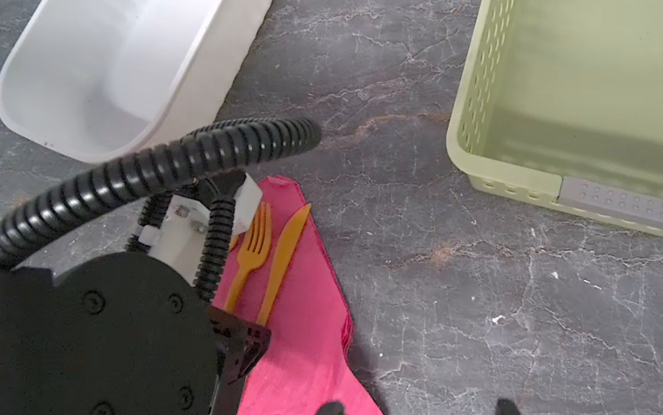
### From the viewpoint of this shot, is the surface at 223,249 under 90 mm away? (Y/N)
N

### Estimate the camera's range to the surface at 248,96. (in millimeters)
About 403 mm from the camera.

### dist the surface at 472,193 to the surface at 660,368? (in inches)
Around 6.1 in, point to point.

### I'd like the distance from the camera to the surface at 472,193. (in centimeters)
The camera is 31.3 cm from the surface at 472,193.

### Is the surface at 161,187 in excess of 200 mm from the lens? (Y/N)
N

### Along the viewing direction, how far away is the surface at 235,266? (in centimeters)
Somewhere near 36.6 cm.

